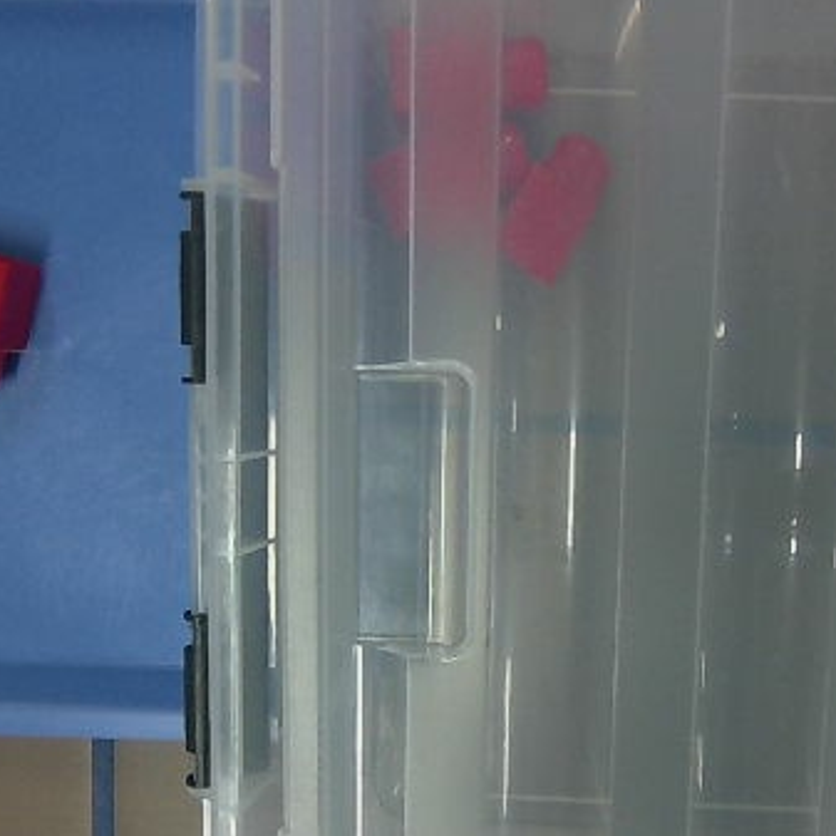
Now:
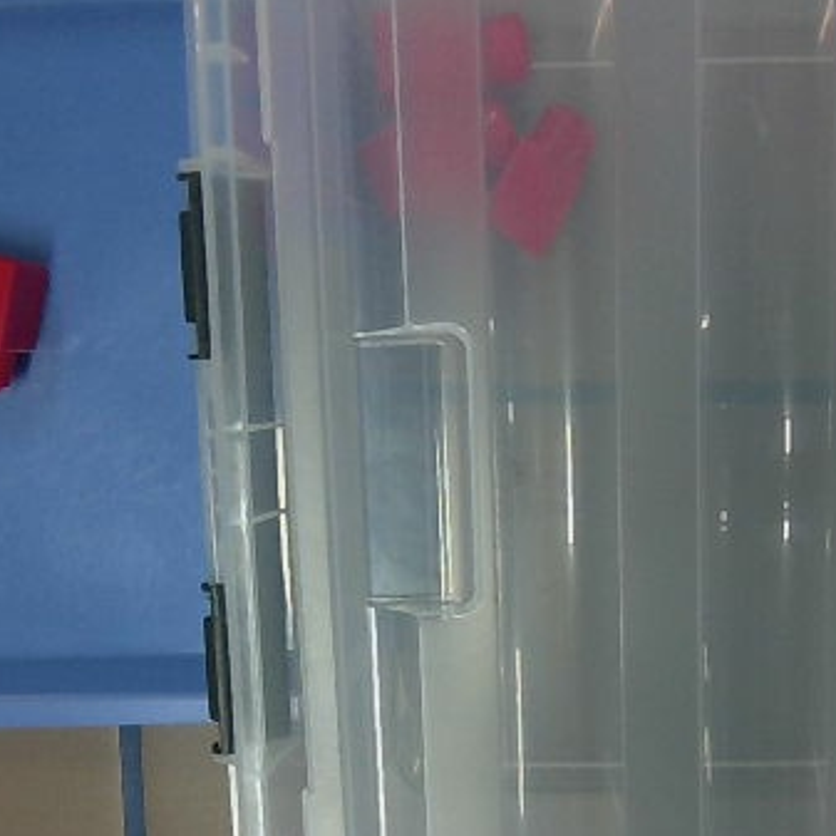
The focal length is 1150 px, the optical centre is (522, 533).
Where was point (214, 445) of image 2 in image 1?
[204, 471]
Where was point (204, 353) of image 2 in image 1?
[199, 377]
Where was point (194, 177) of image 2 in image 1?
[197, 197]
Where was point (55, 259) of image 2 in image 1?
[50, 259]
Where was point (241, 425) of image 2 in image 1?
[233, 453]
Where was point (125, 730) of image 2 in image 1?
[97, 743]
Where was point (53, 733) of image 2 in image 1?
[24, 740]
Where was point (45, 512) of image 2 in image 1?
[28, 515]
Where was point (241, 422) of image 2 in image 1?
[233, 451]
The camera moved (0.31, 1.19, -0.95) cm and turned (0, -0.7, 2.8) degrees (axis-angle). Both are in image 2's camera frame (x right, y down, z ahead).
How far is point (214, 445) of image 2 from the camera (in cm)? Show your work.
In image 1: (204, 471)
Lens distortion: small
Corrected for the turn = (204, 471) rotated by (0, 0.7, -2.8) degrees = (216, 486)
Parallax in y = 486 - 445 = 41 px
Pixels from centre = 486 - 533 = -47 px
Depth = (focal length · move down - pixels from centre · move ahead) / parallax = (1150 · 1.19 - (-47) · (-0.95)) / 41 = (1368.5 - 44.65) / 41 = 1323.85 / 41 = 32.3 cm
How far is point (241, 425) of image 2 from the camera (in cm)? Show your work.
In image 1: (233, 453)
Lens distortion: small
Corrected for the turn = (233, 453) rotated by (0, 0.7, -2.8) degrees = (244, 467)
Parallax in y = 467 - 425 = 42 px
Pixels from centre = 467 - 533 = -66 px
Depth = (focal length · move down - pixels from centre · move ahead) / parallax = (1150 · 1.19 - (-66) · (-0.95)) / 42 = (1368.5 - 62.7) / 42 = 1305.8 / 42 = 31.1 cm
